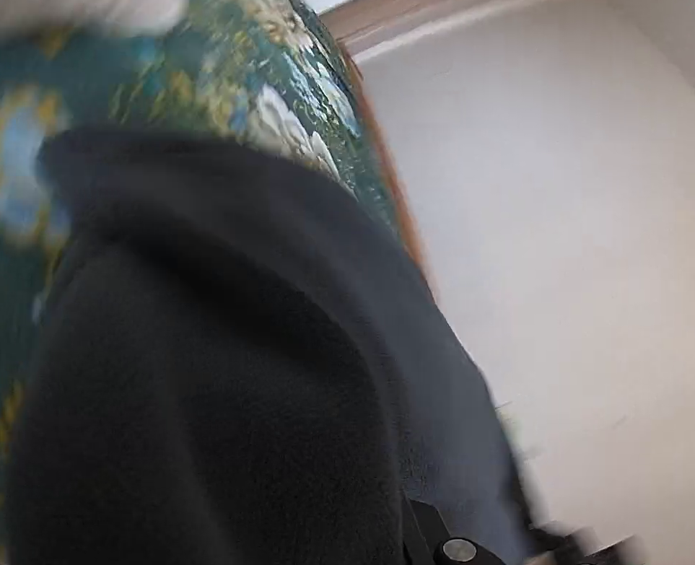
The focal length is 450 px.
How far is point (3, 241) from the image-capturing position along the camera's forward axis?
0.127 meters

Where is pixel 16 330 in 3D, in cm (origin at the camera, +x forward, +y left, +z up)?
(12.1, 11.3, -1.3)

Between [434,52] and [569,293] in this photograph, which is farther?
[434,52]

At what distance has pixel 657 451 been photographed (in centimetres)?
148.4

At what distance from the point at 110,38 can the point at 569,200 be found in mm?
2240

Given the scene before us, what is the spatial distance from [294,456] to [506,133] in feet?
8.450

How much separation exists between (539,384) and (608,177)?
115.3cm

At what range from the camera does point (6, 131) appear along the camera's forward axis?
0.138m

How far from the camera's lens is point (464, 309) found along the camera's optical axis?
2.064 meters

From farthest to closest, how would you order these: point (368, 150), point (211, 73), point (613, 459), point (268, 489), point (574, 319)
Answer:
point (574, 319) > point (613, 459) > point (368, 150) > point (211, 73) > point (268, 489)

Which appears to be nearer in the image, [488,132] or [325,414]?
[325,414]

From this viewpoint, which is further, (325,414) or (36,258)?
(36,258)

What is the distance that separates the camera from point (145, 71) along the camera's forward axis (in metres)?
0.254

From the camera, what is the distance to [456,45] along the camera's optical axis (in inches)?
105.78

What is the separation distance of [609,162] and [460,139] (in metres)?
0.859

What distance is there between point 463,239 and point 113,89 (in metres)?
2.110

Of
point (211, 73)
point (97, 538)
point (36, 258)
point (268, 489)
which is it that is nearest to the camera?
point (97, 538)

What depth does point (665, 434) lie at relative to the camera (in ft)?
4.912

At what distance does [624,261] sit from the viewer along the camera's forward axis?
72.18 inches

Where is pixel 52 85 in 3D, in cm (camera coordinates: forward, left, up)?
(17.1, 14.1, 10.6)

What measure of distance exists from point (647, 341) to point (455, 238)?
3.545 feet

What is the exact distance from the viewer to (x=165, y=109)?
26.2 centimetres

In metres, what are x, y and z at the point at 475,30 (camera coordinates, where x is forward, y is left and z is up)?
(2.681, -0.941, 1.790)
